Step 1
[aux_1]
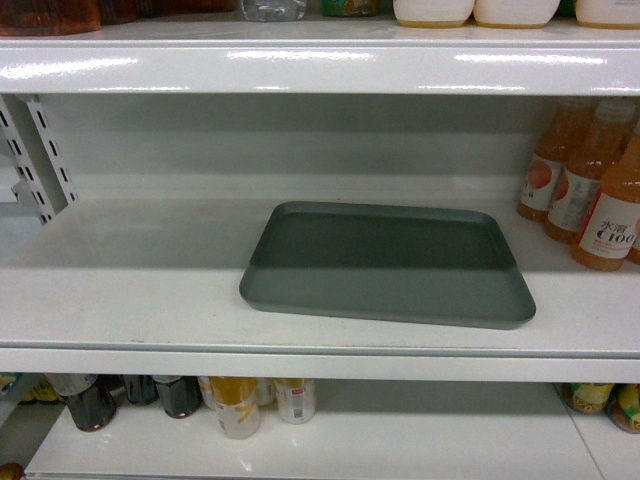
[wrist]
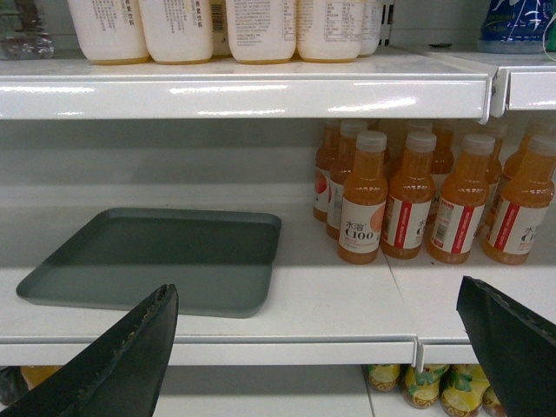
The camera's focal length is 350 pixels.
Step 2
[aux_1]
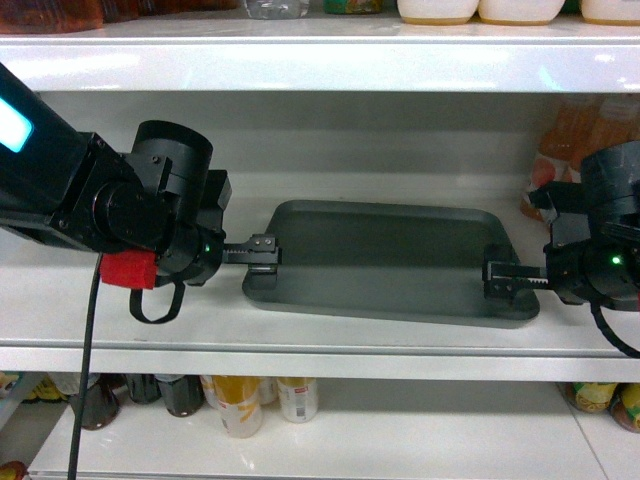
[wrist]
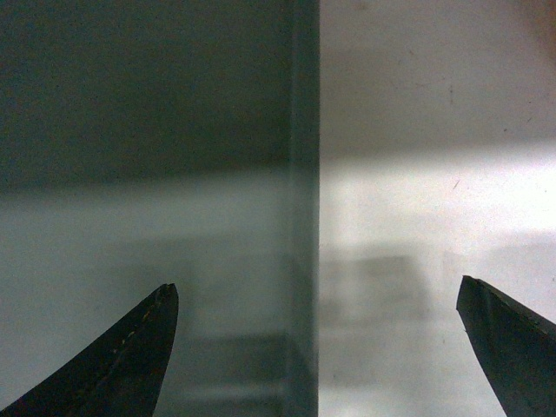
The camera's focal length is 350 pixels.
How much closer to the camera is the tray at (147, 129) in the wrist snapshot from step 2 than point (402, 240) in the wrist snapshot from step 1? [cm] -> 39.7 cm
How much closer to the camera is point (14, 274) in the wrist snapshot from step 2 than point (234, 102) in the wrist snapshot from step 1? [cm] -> 16.4 cm
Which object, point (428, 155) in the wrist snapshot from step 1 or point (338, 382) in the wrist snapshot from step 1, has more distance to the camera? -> point (338, 382) in the wrist snapshot from step 1
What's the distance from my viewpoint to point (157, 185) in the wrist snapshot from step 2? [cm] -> 12.6 cm
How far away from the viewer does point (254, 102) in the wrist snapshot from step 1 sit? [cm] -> 28.2 cm
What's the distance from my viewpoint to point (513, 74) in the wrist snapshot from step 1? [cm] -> 27.5 cm
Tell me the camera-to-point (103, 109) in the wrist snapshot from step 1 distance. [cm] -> 27.1 cm
